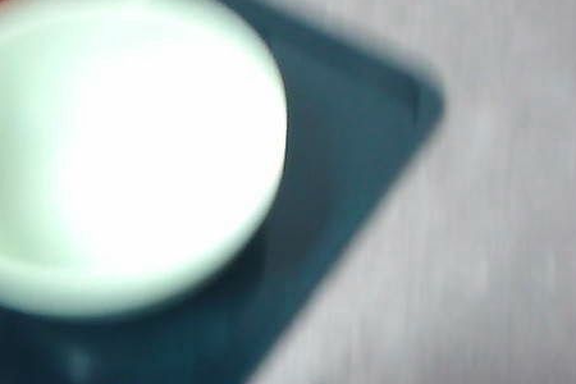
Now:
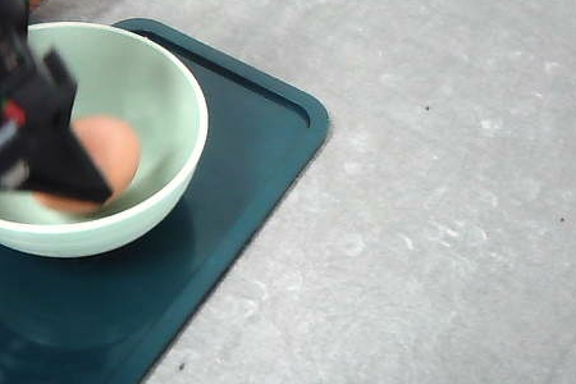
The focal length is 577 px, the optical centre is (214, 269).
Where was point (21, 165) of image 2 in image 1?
moved
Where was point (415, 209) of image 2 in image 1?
[559, 208]
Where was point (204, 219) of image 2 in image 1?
[278, 229]
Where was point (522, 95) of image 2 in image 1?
out of view
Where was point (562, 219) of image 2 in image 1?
out of view
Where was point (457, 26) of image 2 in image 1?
out of view
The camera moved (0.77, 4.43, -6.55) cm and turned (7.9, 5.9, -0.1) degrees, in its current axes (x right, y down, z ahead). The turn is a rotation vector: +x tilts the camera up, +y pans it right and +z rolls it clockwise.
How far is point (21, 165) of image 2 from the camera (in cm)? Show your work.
Same point in image 1: it moved, so can't triangulate
Estimated depth ≈ 22.1 cm
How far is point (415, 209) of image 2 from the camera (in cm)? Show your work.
Same point in image 1: (559, 208)
Lens distortion: small
Without the rotation = (559, 208) rotated by (-7.9, -5.9, 0.1) degrees = (481, 289)
Shift in y = 289 - 209 = 80 px
Pixels from centre = 289 - 269 = 20 px
Depth = (focal length × move down - pixels from centre × move ahead) / shift = (577 × 4.43 - 20 × (-6.55)) / 80 = (2556.11 - (-131)) / 80 = 2687.11 / 80 = 33.6 cm
